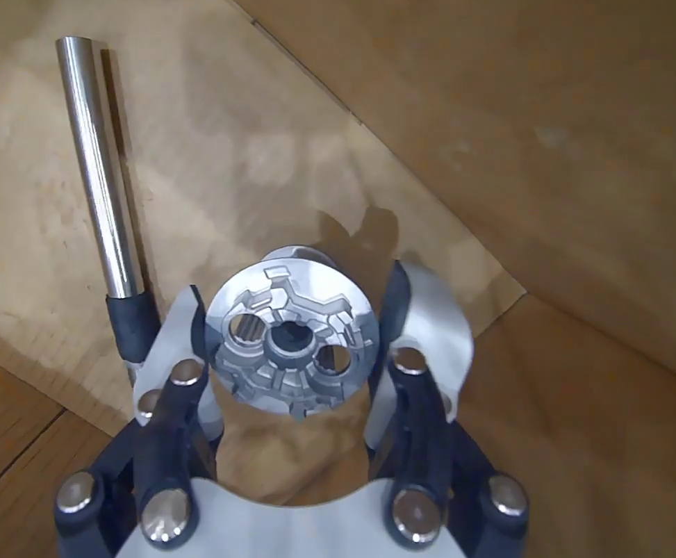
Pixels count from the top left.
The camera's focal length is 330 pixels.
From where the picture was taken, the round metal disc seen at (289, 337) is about 0.11m away.
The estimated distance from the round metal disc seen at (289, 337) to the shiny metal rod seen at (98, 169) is 0.10m.
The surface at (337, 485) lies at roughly 0.19m from the camera.
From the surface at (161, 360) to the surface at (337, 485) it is 0.14m.
